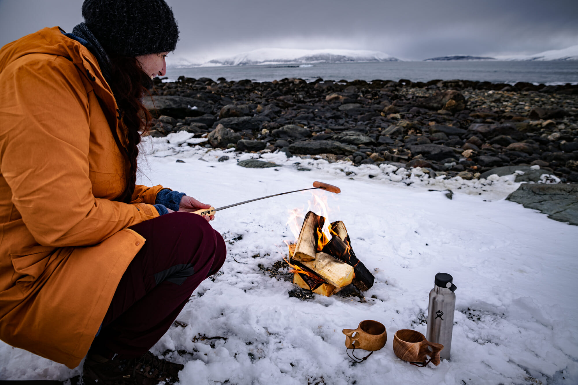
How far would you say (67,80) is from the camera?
1328 mm

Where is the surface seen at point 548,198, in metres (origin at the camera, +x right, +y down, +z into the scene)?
(3.66, 0.09, 4.48)

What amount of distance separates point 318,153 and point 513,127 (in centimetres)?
719

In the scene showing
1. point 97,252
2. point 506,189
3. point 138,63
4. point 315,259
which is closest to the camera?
point 97,252

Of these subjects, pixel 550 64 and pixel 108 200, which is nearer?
pixel 108 200

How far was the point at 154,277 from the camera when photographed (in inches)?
64.1

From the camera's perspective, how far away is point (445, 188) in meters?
5.88

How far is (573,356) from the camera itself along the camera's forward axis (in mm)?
1964

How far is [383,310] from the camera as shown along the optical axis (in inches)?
96.6

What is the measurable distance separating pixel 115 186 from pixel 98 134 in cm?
32

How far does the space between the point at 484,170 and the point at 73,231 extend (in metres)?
7.81

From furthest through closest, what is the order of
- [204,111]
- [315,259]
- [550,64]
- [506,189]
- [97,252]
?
1. [550,64]
2. [204,111]
3. [506,189]
4. [315,259]
5. [97,252]

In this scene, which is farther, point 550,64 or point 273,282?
point 550,64

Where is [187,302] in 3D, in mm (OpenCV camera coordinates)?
(-793, 857, 2480)

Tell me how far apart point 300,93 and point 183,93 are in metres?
8.31

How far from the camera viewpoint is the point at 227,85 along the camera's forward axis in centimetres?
2683

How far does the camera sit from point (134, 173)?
1.86 m

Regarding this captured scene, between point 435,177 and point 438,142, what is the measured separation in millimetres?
3819

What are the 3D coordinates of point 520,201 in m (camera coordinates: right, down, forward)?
(3.36, 0.13, 4.62)

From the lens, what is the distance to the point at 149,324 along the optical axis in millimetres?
1697

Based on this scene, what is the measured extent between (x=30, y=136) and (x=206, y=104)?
13652 millimetres

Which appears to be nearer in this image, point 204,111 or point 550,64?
point 204,111

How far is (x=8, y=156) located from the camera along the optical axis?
3.88ft
